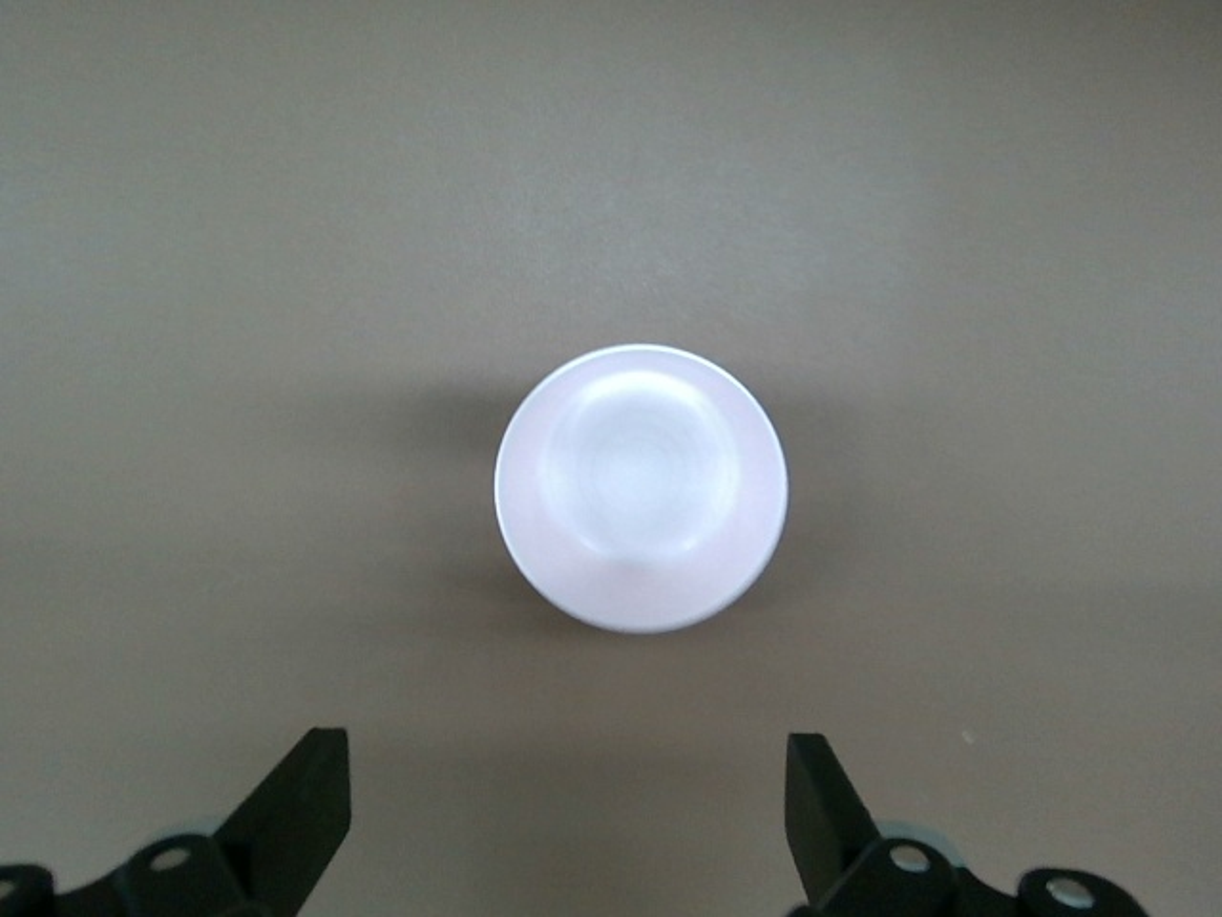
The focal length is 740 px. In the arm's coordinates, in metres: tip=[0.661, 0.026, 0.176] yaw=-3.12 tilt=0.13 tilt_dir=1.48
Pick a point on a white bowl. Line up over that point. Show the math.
White bowl: pixel (642, 486)
Where the gripper would land: (599, 523)
Error right in the picture ≈ 0.020 m
Error up in the picture ≈ 0.017 m
Picture right, in the arm's axes = (cos(yaw), sin(yaw)) = (cos(-3.12), sin(-3.12)) = (-1.000, -0.022)
Picture up, in the arm's axes = (-sin(yaw), cos(yaw)) = (0.022, -1.000)
Move = error right × picture right + error up × picture up = 0.020 × (-1.000, -0.022) + 0.017 × (0.022, -1.000) = (-0.020, -0.017) m
Goal = tip + move = (0.661, 0.026) + (-0.020, -0.017) = (0.641, 0.009) m
Length of the move = √((-0.020)² + (-0.017)²) = 0.026 m
Lined up before moving (within 0.02 m)? 0.026 ≥ 0.02, so no
